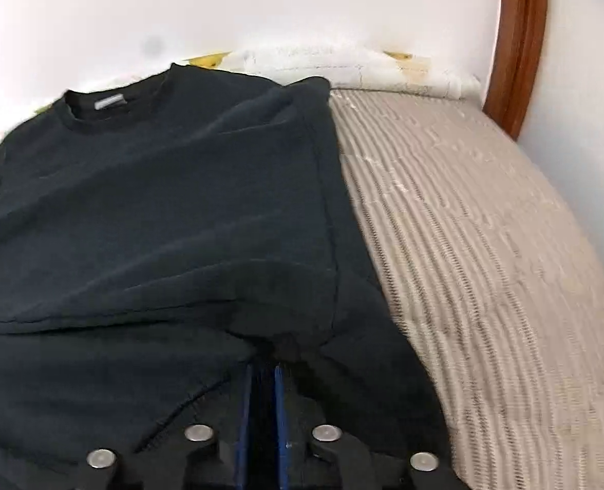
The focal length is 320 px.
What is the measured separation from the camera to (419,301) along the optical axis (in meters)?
0.169

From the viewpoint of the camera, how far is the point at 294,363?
12.5 cm

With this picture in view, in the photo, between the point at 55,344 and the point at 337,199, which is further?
the point at 337,199

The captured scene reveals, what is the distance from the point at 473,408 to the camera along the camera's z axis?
0.420 ft

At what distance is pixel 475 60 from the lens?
360 millimetres

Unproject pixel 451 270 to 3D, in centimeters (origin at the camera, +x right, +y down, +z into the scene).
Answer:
(9.2, 1.3, 18.2)

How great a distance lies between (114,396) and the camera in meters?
0.113

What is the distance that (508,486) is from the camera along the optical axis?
99 mm

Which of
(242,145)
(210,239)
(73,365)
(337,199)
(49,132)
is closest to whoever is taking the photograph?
(73,365)

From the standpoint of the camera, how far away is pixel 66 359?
0.118 metres

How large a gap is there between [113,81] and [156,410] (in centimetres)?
41.8

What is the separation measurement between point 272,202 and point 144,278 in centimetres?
8.4

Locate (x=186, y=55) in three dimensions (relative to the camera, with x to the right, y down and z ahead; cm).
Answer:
(-13.5, -24.8, 33.8)

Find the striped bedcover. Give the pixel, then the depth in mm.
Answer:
[489, 275], 181 mm

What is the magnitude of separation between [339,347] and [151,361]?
0.083 m

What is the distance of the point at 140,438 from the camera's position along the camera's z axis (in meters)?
0.102

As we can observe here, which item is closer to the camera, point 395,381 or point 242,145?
point 395,381

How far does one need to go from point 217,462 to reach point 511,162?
35.4 centimetres
